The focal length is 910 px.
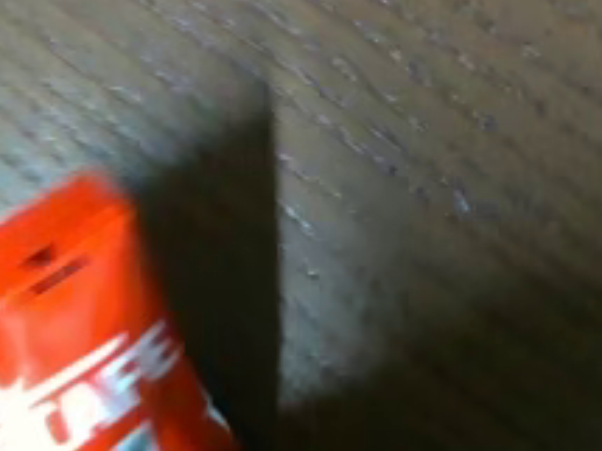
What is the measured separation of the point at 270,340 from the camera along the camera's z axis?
102 mm

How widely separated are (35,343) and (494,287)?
48mm

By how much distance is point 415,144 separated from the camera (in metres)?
0.10

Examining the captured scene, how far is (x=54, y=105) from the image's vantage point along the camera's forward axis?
10.2cm

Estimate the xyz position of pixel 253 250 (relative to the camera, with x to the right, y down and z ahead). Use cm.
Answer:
(-0.6, 0.3, 10.1)

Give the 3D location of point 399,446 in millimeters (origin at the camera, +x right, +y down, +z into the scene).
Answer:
(11, 24, 101)

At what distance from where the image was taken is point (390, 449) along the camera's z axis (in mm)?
101

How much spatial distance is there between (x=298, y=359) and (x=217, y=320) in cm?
1.0

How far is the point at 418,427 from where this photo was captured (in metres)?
0.10

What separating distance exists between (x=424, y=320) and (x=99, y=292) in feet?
0.12

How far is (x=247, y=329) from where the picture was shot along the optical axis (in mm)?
102

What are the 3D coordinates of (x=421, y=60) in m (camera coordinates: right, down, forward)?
(0.013, -0.018, 0.099)

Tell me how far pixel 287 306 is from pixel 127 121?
0.090ft

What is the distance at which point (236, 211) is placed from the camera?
10.1 cm

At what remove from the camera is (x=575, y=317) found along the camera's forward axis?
0.325 feet

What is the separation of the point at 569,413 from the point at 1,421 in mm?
60

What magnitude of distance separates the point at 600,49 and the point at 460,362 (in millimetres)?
36

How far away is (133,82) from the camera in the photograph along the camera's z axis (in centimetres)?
10.2
